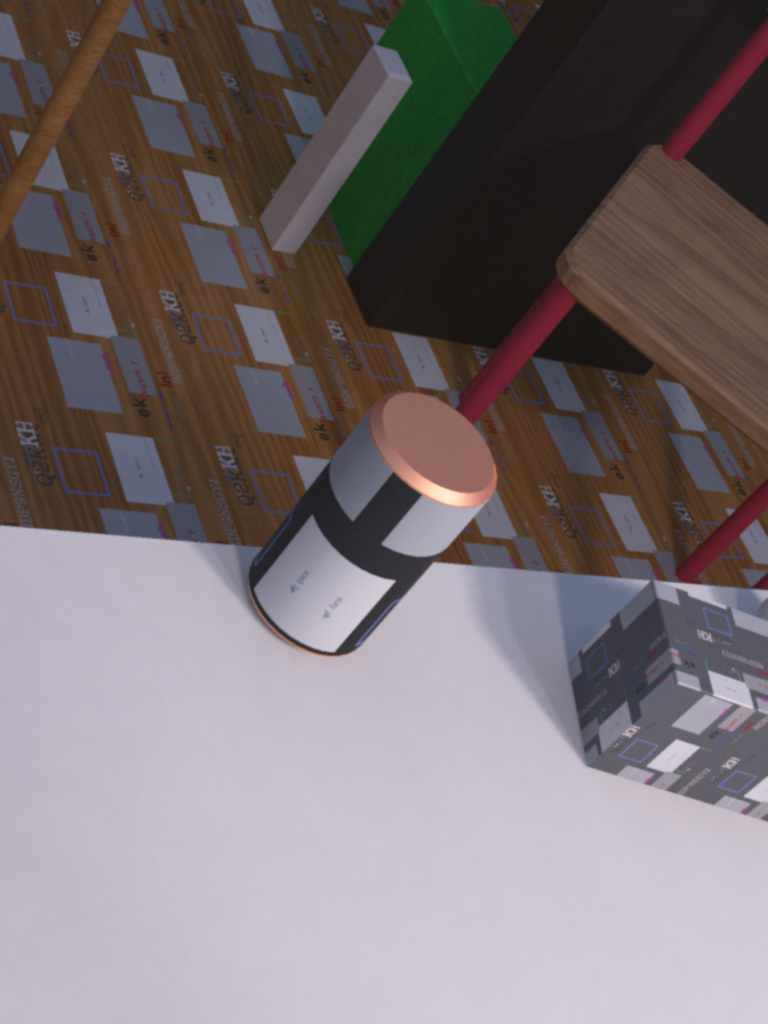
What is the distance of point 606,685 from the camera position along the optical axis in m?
0.908

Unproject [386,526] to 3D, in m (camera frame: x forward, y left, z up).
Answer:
(0.787, -0.001, -0.006)

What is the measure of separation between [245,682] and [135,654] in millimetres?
54

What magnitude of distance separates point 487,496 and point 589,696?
0.171m

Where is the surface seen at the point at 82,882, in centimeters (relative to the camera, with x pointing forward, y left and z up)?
(69.8, 11.7, -14.3)

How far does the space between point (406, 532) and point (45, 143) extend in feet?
4.279

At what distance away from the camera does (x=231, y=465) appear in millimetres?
2114

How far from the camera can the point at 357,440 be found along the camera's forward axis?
0.790m

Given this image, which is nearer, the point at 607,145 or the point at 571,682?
the point at 571,682

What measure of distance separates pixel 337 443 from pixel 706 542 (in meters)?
0.537

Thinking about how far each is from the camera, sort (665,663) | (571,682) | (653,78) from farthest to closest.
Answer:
(653,78) → (571,682) → (665,663)

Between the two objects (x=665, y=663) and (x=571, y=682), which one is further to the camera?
(x=571, y=682)

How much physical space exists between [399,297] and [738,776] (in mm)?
1572

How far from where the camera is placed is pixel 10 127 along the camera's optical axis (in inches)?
91.08

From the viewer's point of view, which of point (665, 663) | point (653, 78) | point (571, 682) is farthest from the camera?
point (653, 78)

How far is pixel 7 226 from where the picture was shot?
2047mm

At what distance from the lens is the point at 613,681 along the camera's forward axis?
904 millimetres

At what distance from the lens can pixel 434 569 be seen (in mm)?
939

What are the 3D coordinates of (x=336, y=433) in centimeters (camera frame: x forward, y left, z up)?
(226.3, 6.0, 9.8)

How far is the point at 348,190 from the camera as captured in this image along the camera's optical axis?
255.3 centimetres

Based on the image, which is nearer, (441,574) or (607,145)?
(441,574)

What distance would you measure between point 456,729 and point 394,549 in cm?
11.9

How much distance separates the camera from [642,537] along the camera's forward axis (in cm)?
248.1
